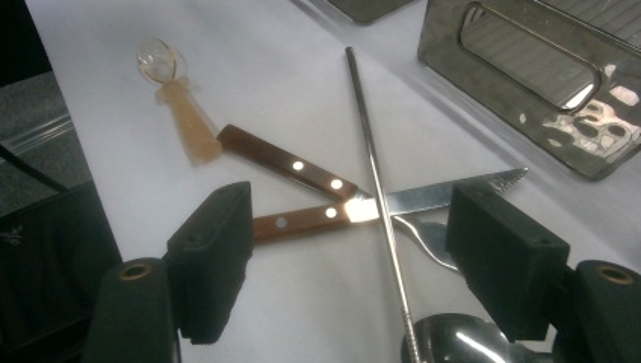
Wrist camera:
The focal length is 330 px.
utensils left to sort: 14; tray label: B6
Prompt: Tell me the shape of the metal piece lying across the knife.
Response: Long, thin and straight

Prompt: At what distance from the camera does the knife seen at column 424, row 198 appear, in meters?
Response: roughly 0.185 metres

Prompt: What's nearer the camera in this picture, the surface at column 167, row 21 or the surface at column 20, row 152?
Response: the surface at column 167, row 21

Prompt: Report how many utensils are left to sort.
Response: There are 14 utensils left to sort.

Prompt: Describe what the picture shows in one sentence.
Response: Two dark gripper fingers reach over a white surface holding a wooden-handled knife and another wooden-handled utensil crossed under a thin metal rod, with a small pale-handled spoon and a translucent grey container nearby.

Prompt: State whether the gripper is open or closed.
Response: The gripper is open.

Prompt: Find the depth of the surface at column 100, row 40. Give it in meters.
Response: roughly 0.292 metres

